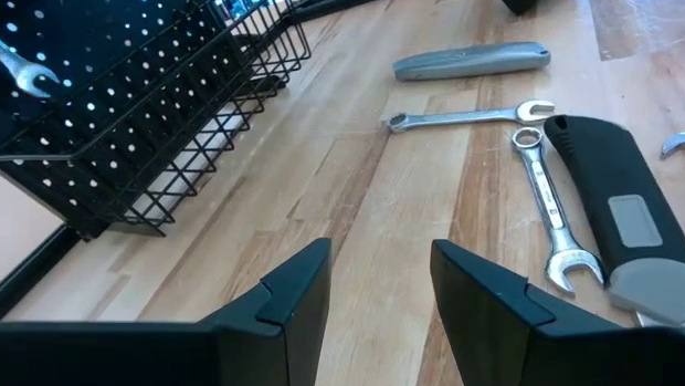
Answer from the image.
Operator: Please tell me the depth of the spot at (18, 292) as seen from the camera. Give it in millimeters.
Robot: Approx. 351 millimeters.
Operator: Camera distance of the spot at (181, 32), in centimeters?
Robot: Approx. 42.3 centimeters.
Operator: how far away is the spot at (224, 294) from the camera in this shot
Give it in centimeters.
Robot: Approx. 25.0 centimeters.
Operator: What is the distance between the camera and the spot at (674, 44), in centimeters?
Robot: Approx. 25.6 centimeters.
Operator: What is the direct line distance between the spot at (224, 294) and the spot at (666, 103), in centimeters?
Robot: Approx. 31.5 centimeters.
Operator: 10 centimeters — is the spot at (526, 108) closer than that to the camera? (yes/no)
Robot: No.
